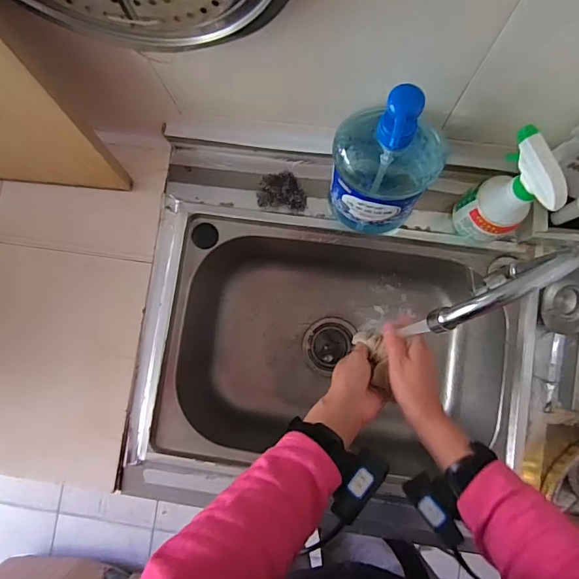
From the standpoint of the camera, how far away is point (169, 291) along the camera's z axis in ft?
2.112

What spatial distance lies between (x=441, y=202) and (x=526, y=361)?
0.252 metres

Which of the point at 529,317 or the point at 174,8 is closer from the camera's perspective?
the point at 174,8

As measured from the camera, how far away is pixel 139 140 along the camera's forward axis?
0.642 m

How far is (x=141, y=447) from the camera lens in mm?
625

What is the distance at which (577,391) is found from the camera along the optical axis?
1.830 ft

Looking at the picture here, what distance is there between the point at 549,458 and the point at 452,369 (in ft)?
0.661

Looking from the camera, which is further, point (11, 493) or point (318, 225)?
point (11, 493)

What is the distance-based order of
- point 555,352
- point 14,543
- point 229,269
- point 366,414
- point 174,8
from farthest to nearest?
point 14,543 > point 229,269 > point 555,352 > point 366,414 > point 174,8

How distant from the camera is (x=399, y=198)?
50.1cm

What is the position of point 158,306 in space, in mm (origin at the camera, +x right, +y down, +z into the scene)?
(-193, 26, 646)

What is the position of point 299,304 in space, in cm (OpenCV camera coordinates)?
(1.9, 2.7, 81.5)

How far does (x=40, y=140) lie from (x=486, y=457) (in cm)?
61.0

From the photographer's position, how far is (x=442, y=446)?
0.455 meters

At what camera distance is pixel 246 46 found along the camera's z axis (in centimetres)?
68.3

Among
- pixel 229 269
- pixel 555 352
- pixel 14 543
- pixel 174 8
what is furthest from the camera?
pixel 14 543

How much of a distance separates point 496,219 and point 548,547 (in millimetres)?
345

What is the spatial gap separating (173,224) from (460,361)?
0.532 m

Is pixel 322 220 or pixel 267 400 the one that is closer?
pixel 322 220

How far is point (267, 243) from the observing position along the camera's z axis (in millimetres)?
789

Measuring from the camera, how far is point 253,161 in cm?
65.4

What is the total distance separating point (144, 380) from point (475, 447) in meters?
0.447

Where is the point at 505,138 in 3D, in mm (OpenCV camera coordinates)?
(255, -178, 518)
